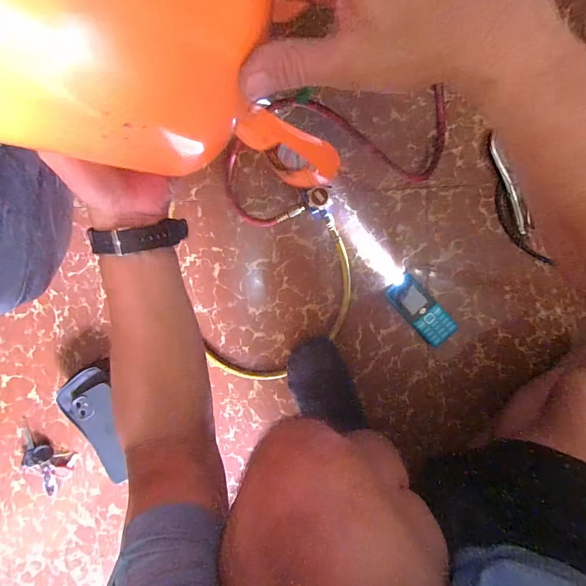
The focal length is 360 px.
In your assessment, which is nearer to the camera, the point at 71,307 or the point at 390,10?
the point at 390,10

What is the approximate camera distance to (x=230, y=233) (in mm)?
583

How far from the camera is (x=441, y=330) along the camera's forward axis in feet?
1.962

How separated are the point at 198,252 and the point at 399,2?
46.7 centimetres

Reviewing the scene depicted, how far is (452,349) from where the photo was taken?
2.033 ft

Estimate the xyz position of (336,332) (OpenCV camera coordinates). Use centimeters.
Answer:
(7.2, 6.6, 60.1)

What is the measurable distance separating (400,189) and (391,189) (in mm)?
14

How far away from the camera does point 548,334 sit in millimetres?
604

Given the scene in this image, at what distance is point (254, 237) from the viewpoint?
1.915 ft

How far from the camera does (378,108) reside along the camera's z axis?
0.552 m

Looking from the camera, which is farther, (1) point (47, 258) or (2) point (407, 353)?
(2) point (407, 353)

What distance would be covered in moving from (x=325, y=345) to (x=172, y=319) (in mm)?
319

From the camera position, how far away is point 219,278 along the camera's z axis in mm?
591

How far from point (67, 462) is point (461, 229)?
0.781 m

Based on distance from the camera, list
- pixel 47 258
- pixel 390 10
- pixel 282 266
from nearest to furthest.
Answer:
pixel 390 10 → pixel 47 258 → pixel 282 266

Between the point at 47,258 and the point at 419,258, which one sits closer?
the point at 47,258

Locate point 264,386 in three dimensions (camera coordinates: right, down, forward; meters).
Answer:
(-0.049, 0.162, 0.620)

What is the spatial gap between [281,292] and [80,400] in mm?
363

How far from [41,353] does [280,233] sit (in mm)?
451

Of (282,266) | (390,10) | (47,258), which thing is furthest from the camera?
(282,266)

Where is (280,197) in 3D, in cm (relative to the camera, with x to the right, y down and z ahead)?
(-2.0, -15.2, 57.2)

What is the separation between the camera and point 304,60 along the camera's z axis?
0.187 metres

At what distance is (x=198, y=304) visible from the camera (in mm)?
593
